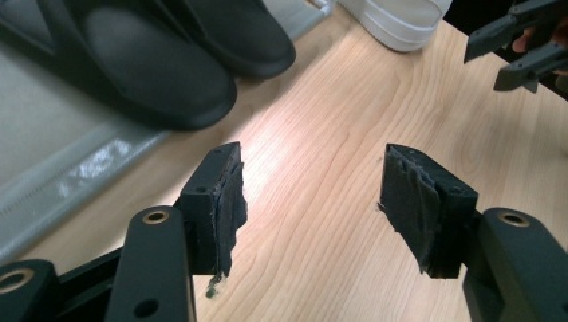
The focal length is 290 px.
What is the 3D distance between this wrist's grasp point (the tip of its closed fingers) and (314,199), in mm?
149

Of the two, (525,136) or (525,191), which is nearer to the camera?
(525,191)

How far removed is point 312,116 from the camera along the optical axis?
0.993 feet

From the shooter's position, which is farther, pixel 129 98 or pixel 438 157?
pixel 438 157

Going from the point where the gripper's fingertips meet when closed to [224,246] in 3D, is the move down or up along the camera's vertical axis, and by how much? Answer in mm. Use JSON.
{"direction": "down", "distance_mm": 22}

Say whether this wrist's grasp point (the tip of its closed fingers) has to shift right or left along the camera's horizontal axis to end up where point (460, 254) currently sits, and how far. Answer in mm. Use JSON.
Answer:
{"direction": "right", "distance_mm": 36}

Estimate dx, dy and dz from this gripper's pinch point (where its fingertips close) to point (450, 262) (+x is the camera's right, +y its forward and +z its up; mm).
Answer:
(34, -35, -25)

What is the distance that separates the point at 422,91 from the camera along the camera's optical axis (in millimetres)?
370

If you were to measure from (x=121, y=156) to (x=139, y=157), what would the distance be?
0.044 feet

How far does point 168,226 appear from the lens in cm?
6.7

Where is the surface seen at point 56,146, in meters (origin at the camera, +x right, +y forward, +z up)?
(-0.171, 0.217, 0.011)

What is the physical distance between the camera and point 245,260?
0.216 m

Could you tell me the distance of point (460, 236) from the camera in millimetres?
73

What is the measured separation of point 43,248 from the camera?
0.615ft

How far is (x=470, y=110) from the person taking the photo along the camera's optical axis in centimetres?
37.7

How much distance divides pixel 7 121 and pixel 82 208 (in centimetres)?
9.1

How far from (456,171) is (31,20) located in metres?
0.419

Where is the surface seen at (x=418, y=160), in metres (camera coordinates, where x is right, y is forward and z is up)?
(0.041, 0.088, 0.000)

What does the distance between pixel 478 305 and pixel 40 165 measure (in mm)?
262

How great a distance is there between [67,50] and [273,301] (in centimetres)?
24.0

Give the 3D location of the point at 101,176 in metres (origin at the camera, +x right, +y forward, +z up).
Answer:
(-0.135, 0.213, -0.011)

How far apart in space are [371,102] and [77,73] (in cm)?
28.5

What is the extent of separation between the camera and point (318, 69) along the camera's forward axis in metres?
0.340

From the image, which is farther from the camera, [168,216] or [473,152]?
[473,152]

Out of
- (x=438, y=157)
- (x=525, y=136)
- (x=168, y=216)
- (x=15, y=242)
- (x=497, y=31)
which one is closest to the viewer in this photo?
(x=168, y=216)

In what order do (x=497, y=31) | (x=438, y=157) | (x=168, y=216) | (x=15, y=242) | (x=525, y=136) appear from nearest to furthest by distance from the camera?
1. (x=168, y=216)
2. (x=15, y=242)
3. (x=497, y=31)
4. (x=438, y=157)
5. (x=525, y=136)

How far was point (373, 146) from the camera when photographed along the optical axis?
303 millimetres
